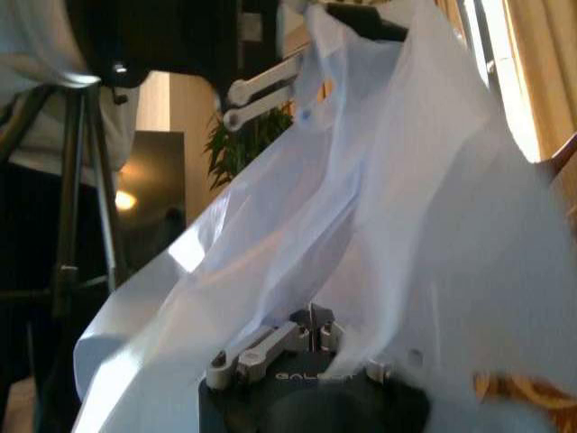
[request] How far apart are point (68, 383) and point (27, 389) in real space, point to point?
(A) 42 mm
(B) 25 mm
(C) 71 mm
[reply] C
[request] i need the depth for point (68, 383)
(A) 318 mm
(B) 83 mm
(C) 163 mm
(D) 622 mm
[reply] D
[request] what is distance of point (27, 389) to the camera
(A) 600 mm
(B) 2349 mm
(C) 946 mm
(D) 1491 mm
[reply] A
